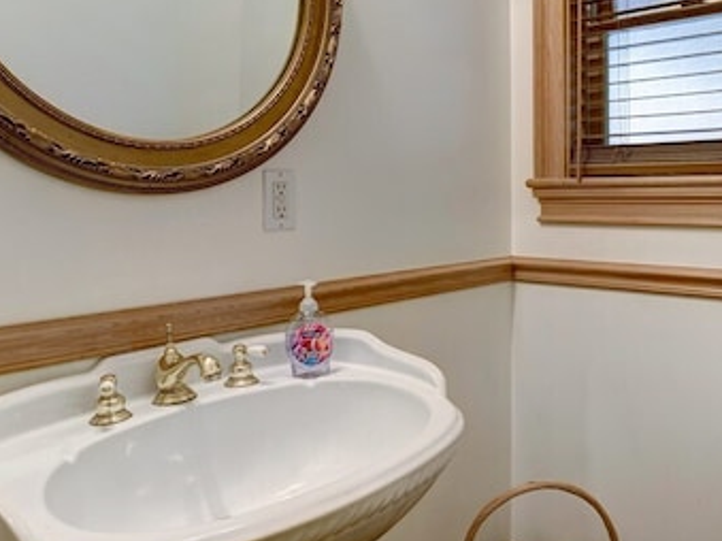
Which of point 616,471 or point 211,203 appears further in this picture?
point 616,471

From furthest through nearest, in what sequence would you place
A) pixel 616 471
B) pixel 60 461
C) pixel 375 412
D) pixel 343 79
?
pixel 616 471 → pixel 343 79 → pixel 375 412 → pixel 60 461

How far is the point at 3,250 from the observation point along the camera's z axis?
38.5 inches

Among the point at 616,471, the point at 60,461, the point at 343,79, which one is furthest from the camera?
the point at 616,471

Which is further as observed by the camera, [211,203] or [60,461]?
[211,203]

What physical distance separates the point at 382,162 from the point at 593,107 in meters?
0.62

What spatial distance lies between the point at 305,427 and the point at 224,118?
0.56m

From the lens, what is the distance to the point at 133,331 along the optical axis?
1075 mm

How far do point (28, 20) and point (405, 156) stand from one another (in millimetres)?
750

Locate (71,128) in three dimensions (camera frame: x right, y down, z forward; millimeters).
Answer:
(-418, -216, 1006)

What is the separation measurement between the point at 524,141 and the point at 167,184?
99 cm

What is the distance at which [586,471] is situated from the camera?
1628 mm

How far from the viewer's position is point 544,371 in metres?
1.69

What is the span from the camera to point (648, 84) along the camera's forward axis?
1.46 meters

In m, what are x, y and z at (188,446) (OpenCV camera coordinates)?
(-0.25, 0.26, 1.04)

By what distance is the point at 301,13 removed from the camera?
1.23 metres

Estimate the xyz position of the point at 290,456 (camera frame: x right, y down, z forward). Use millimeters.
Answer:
(-104, 301, 1112)

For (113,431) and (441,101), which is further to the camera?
(441,101)

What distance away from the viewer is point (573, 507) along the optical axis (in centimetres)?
167

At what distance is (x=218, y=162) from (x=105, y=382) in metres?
0.39

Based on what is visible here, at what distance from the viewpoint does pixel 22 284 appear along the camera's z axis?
995 mm

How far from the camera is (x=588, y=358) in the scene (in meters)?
1.58

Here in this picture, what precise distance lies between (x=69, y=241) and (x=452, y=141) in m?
0.88
